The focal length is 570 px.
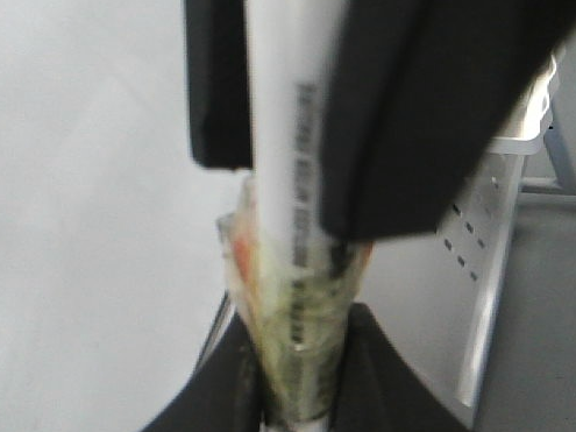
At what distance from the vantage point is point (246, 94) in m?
0.071

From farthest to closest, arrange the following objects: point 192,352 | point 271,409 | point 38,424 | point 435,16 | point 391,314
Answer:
point 391,314 → point 192,352 → point 38,424 → point 271,409 → point 435,16

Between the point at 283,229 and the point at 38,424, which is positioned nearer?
the point at 283,229

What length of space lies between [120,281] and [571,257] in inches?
37.92

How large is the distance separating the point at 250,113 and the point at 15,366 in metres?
0.189

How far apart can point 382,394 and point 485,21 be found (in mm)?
52

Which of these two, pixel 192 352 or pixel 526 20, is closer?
pixel 526 20

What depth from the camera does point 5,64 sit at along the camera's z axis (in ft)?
0.679

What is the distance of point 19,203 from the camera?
216 mm

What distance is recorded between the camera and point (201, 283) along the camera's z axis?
29.4 centimetres

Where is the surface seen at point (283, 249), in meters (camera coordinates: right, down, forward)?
(-0.001, 0.004, 0.074)

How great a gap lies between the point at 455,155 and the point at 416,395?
0.118 feet

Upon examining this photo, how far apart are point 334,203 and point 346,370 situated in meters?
0.041

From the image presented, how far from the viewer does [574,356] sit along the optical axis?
3.109 ft

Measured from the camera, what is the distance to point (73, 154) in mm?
231

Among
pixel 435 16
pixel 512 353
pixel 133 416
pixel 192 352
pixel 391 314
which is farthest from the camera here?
pixel 512 353

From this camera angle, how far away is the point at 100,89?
238 mm

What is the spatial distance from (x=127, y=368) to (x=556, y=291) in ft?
3.035

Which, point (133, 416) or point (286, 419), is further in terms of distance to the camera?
point (133, 416)

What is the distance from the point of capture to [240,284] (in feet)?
0.302

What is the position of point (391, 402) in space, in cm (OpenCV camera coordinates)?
(1.4, 2.5, 7.9)

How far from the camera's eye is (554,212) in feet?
3.532

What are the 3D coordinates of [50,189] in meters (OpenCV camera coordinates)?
(-0.091, -0.011, 0.225)
